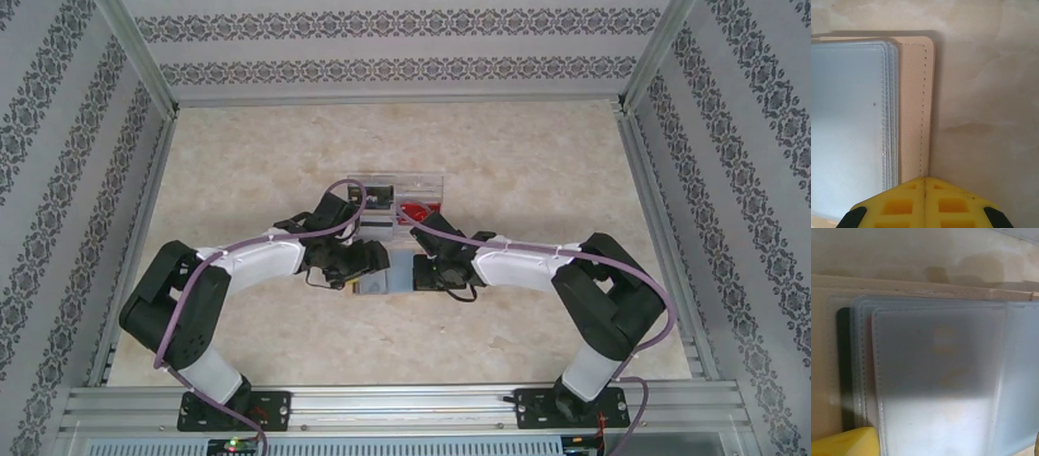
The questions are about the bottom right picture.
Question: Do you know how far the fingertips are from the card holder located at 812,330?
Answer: 2.6 inches.

